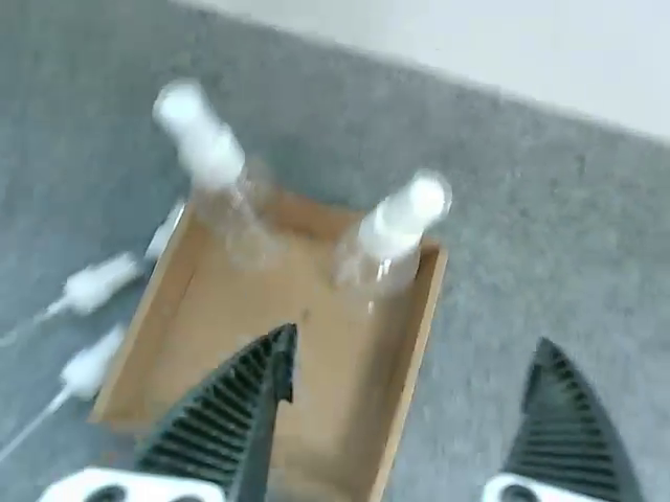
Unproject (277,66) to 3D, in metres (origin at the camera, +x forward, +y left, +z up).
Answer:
(0.355, 0.052, 0.139)

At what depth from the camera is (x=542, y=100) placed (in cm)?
34.9

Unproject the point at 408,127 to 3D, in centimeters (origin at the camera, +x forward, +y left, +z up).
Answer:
(34.1, -4.5, 9.0)

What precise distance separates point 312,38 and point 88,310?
24.9 centimetres

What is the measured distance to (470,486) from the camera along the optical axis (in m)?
0.275

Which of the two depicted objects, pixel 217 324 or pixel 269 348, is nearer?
pixel 269 348

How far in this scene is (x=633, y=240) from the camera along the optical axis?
32.3 cm

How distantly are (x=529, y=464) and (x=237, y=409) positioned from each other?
0.183 ft

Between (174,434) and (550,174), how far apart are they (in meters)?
0.317

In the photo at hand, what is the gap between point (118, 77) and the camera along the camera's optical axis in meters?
0.346

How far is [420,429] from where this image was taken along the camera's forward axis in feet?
0.926

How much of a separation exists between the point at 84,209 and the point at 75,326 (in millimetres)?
78

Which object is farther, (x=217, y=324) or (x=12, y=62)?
(x=12, y=62)

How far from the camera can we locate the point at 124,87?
0.344 metres

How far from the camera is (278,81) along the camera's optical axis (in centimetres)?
35.1

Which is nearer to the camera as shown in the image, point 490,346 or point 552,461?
point 552,461

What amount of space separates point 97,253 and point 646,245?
1.198ft

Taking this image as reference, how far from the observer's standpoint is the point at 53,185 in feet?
1.049

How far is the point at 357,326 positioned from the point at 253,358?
191 mm

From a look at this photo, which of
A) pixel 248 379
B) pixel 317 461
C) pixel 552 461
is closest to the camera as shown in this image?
pixel 552 461

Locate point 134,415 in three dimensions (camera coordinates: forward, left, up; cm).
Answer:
(27.2, 12.2, -9.4)

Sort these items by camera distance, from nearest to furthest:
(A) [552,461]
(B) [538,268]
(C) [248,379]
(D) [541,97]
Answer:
(A) [552,461] < (C) [248,379] < (B) [538,268] < (D) [541,97]

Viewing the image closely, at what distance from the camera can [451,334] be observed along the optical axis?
300mm
